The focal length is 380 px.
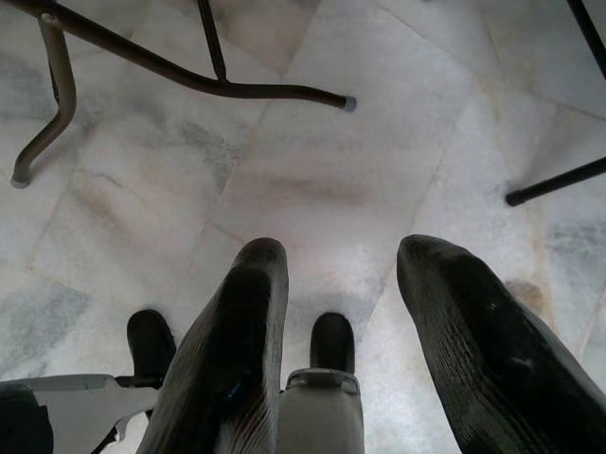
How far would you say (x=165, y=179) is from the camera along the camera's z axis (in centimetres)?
70.3

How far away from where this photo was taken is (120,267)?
2.240ft

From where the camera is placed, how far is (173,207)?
2.276 feet

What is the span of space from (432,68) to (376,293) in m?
0.427

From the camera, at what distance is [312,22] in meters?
0.733

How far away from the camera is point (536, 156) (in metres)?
0.668

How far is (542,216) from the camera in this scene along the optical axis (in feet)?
2.147

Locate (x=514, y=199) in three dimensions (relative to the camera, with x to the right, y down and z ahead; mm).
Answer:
(361, -43, 649)

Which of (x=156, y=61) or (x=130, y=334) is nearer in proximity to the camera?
(x=156, y=61)

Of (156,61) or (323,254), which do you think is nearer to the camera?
(156,61)

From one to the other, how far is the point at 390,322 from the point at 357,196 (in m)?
0.222

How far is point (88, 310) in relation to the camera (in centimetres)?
67.4

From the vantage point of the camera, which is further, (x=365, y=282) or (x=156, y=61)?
(x=365, y=282)

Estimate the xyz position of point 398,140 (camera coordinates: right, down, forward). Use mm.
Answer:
(170, -150, 685)

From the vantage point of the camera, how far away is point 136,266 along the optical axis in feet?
2.235

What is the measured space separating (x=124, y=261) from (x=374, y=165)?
1.577 feet

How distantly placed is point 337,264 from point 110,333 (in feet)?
1.366

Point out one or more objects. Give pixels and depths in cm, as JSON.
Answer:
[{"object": "tiled floor", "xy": [313, 180], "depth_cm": 68.3}]
